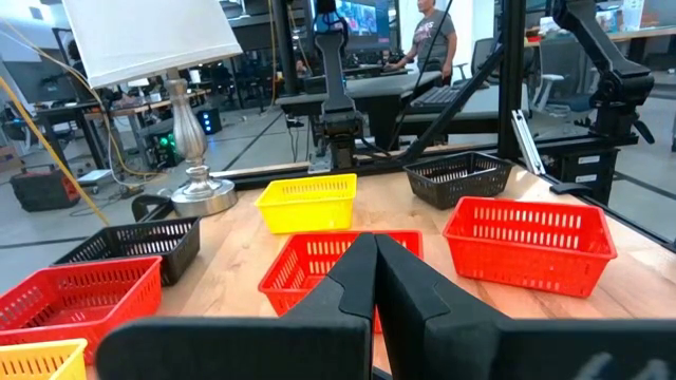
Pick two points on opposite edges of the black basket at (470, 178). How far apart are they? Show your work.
True span ≈ 16.5 cm
Edge pixels: (412, 190), (511, 168)
Span in pixels = √((511 - 412)² + (190 - 168)²) = 101 px
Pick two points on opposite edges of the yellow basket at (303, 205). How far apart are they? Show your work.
True span ≈ 14.0 cm
Edge pixels: (258, 207), (352, 201)
Span in pixels = √((352 - 258)² + (207 - 201)²) = 94 px
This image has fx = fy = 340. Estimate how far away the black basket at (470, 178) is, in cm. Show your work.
Distance = focal length × true span / span in pixels = 340 × 16.5 / 101 = 55.5 cm
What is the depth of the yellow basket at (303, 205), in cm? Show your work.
Distance = focal length × true span / span in pixels = 340 × 14.0 / 94 = 50.6 cm
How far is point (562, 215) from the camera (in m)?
0.39
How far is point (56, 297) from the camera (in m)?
0.40
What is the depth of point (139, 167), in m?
3.80
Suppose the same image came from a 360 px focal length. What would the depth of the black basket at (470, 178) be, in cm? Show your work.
Distance = focal length × true span / span in pixels = 360 × 16.5 / 101 = 58.8 cm
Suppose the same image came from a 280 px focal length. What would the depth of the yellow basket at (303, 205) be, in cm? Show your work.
Distance = focal length × true span / span in pixels = 280 × 14.0 / 94 = 41.7 cm
